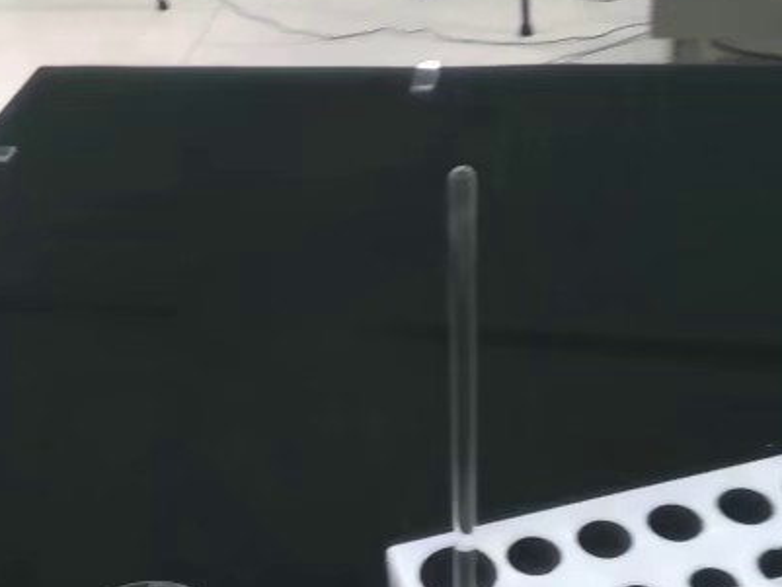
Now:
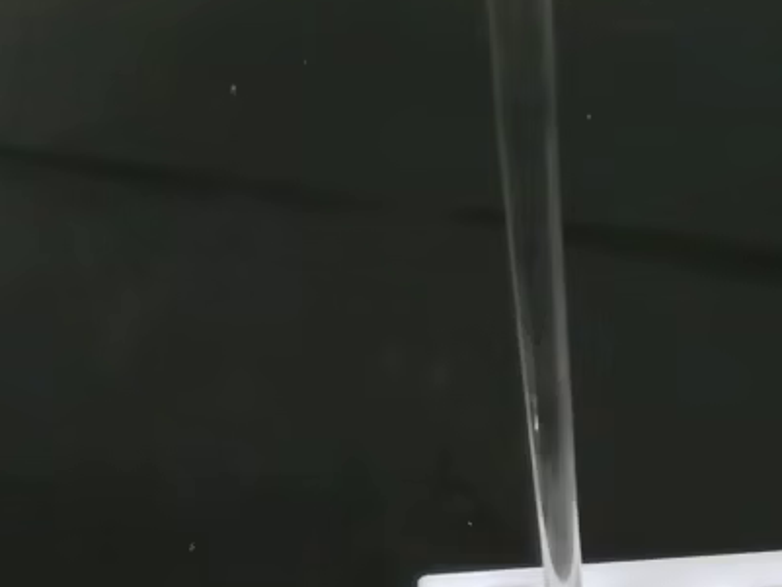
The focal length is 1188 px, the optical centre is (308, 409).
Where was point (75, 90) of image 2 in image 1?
[60, 261]
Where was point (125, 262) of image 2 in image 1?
[126, 377]
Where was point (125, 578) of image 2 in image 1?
[169, 582]
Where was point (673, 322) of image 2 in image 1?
[522, 387]
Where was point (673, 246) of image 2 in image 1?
[516, 339]
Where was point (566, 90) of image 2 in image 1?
[429, 243]
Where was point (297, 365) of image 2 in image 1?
[268, 435]
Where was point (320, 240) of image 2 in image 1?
[270, 352]
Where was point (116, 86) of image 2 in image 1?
[92, 257]
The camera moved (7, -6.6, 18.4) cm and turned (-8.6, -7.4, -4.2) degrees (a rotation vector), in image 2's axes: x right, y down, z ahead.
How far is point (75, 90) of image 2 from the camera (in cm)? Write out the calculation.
In image 1: (60, 261)
Lens distortion: small
Corrected for the turn = (60, 261) rotated by (8.6, 7.4, 4.2) degrees = (230, 67)
Disparity in x = 230 - 75 = 155 px
Pixels from centre = 230 - 308 = -78 px
Depth = (focal length * move right - pixels from centre * move ahead) / disparity = (1188 * 7 - (-78) * 18.4) / 155 = (8316 - (-1435.2)) / 155 = 9751.2 / 155 = 62.9 cm
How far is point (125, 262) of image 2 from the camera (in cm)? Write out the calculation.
In image 1: (126, 377)
Lens distortion: small
Corrected for the turn = (126, 377) rotated by (8.6, 7.4, 4.2) degrees = (289, 190)
Disparity in x = 289 - 125 = 164 px
Pixels from centre = 289 - 308 = -19 px
Depth = (focal length * move right - pixels from centre * move ahead) / disparity = (1188 * 7 - (-19) * 18.4) / 164 = (8316 - (-349.6)) / 164 = 8665.6 / 164 = 52.8 cm
